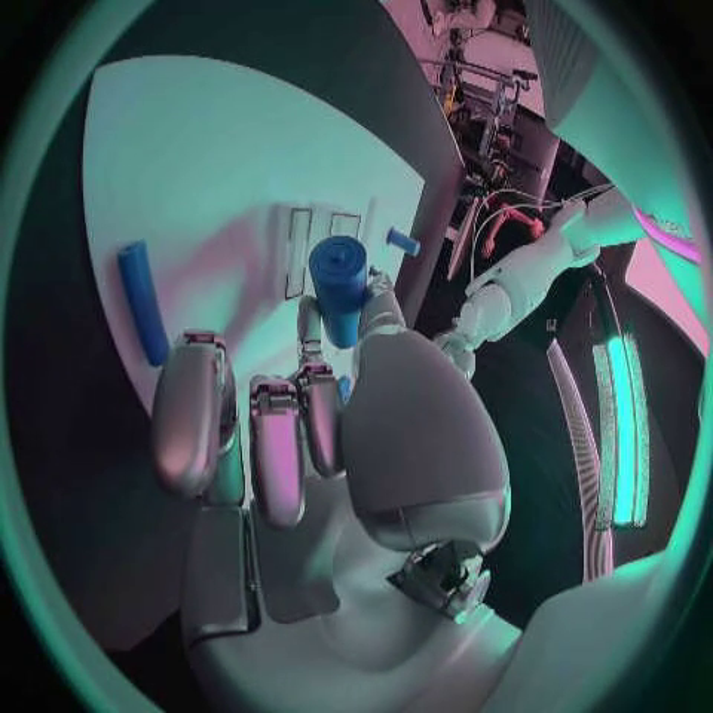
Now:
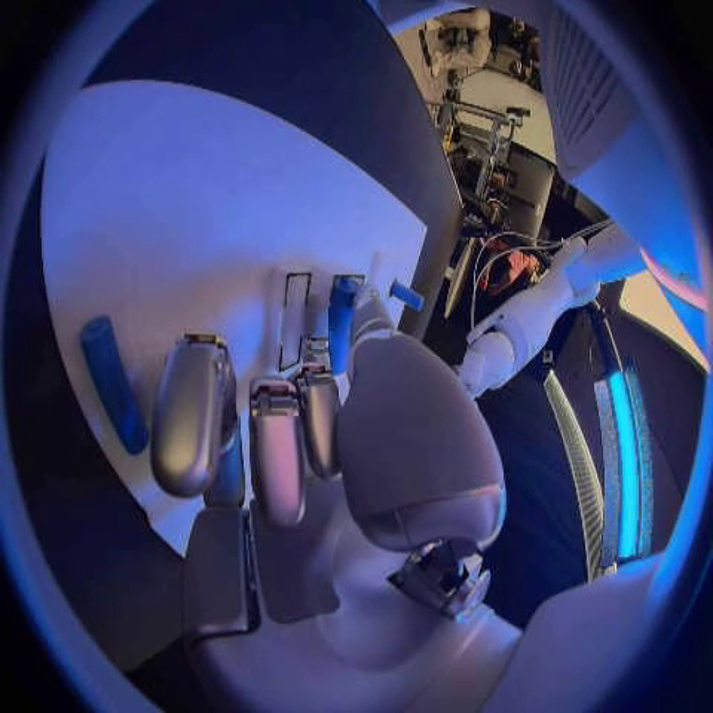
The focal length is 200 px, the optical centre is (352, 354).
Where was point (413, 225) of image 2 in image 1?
[411, 177]
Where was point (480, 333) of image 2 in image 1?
[479, 286]
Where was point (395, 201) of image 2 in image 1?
[391, 152]
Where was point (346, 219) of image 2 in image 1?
[344, 166]
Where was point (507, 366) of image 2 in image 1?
[504, 319]
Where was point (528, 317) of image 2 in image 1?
[526, 272]
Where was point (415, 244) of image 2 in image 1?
[413, 196]
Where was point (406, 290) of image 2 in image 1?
[404, 238]
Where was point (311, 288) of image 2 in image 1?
[312, 225]
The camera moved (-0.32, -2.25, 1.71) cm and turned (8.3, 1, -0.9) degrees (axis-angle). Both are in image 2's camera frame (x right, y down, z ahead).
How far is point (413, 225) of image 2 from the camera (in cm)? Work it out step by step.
Match in image 1: (411, 177)
Lens distortion: too large to triangulate
Depth by eye ≈ 25.2 cm
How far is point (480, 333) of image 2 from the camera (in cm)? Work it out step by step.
Match in image 1: (479, 286)
Lens distortion: too large to triangulate
Depth by eye ≈ 36.2 cm
